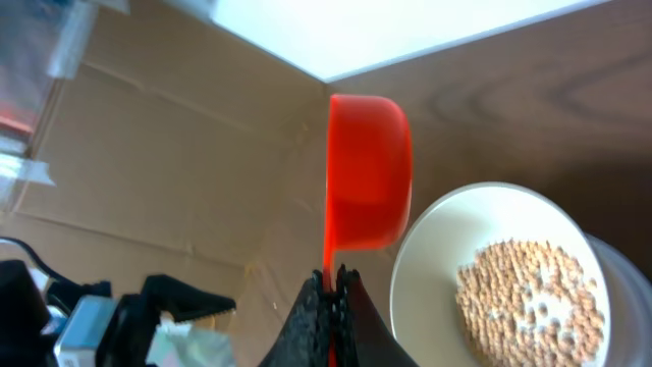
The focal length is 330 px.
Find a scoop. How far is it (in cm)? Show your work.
Location: (370, 143)
Opposite edges: (327, 192), (410, 195)
Size in pixels = √((410 − 327)² + (195 − 192)²) = 83 px
Actual size ≈ 2.5 cm
Depth = focal length × actual size ÷ size in pixels = 330 × 2.5 ÷ 83 = 9.9 cm
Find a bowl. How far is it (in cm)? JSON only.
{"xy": [492, 212], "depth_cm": 27.4}
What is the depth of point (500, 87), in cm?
40.8
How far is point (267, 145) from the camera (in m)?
0.95
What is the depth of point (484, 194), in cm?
25.9
